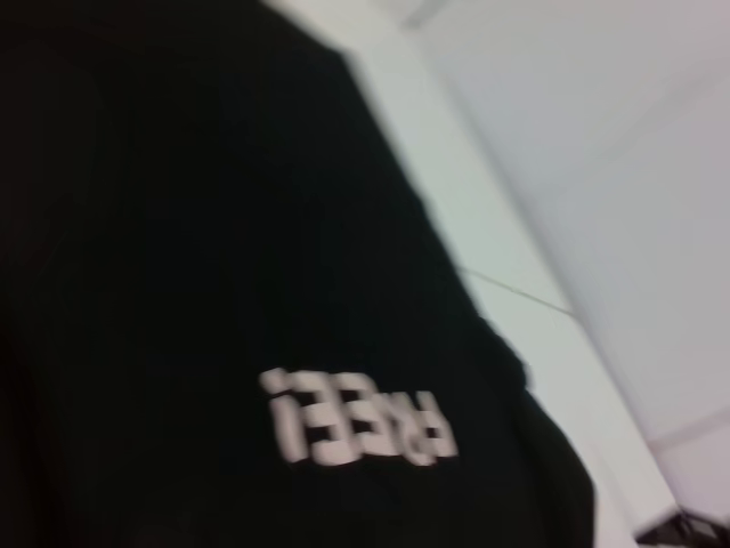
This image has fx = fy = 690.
Prompt: Is point (380,104) less than 40 cm from the camera?
Response: No.

Prompt: What's the depth to point (632,409), in centimetres?
Response: 89 cm.

Prompt: How much distance separates the camera from point (220,58), in centimetres?
Response: It's roughly 53 cm from the lens.

Prompt: Estimate depth: point (226,444). Use centimetres.
Response: I'd estimate 31 cm.

Prompt: I need to know: is point (43,217) over 22 cm from the camera?
Response: Yes.

Prompt: If I'm looking through this camera, how far away is point (549,85), in centimetres?
Response: It's 101 cm away.

